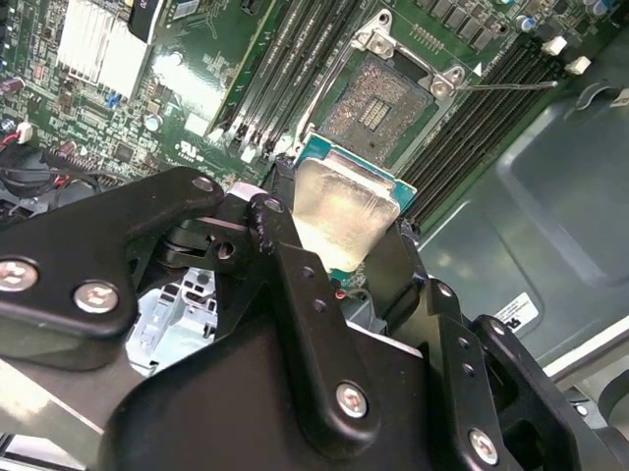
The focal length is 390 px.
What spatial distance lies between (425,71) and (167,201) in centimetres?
19.6

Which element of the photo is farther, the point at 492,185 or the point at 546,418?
the point at 492,185

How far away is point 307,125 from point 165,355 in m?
0.184

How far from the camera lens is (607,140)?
7.97 inches

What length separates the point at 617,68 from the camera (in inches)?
8.40

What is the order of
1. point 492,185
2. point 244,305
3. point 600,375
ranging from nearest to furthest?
point 244,305, point 492,185, point 600,375

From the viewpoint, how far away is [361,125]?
0.826 ft

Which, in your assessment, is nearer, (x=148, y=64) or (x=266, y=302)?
(x=266, y=302)

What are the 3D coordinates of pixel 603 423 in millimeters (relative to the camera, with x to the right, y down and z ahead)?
(235, 153, 311)

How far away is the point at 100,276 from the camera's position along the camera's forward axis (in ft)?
0.211

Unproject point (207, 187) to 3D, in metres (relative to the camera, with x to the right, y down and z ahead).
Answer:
(-0.028, -0.012, 0.105)

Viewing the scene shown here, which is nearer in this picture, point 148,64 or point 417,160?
point 148,64

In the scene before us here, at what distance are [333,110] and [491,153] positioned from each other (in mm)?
113

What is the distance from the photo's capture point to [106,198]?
81 mm

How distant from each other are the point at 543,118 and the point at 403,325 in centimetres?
20.8

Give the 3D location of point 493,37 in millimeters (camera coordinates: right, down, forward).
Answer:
(105, -114, 224)

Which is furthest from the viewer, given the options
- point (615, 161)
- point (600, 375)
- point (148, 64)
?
point (600, 375)

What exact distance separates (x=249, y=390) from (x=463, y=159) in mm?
242

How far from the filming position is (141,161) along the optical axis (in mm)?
273

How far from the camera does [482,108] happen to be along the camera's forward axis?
245mm

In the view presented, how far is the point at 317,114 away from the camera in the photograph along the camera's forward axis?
24.9cm

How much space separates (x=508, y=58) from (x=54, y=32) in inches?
10.48

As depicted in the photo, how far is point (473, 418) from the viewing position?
7.2 centimetres
